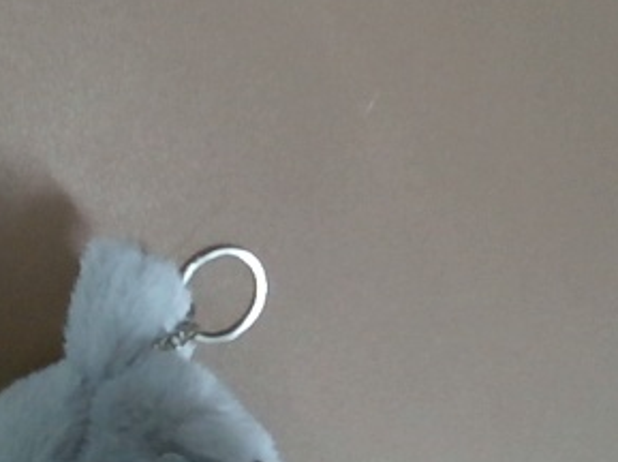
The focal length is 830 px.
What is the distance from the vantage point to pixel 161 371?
0.162 meters

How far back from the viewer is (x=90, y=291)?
175 mm

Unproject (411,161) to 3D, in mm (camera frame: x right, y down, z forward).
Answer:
(25, -17, 221)

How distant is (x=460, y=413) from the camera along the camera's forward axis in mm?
260

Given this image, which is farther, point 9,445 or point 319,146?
point 319,146

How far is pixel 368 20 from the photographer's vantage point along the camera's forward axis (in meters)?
0.202

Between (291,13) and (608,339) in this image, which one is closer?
(291,13)

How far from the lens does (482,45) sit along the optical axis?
22.3 cm

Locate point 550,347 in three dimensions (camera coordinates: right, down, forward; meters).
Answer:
(0.076, 0.038, 0.275)

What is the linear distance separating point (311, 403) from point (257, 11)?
0.103 metres

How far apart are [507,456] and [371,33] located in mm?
152

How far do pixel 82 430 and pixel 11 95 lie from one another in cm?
6.7

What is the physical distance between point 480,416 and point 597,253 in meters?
0.063

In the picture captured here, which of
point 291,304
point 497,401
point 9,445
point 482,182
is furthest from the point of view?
point 497,401

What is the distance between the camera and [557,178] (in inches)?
9.98

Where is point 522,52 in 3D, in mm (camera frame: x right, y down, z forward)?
(55, -46, 232)

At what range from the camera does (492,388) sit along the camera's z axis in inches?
10.42

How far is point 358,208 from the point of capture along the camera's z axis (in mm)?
216

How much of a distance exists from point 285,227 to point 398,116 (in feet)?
0.132

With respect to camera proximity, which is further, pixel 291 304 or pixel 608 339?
pixel 608 339

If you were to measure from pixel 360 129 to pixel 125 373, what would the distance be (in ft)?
0.283

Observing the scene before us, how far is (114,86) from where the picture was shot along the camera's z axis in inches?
6.73

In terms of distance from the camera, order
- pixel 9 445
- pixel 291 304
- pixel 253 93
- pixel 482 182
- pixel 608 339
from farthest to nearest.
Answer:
pixel 608 339, pixel 482 182, pixel 291 304, pixel 253 93, pixel 9 445
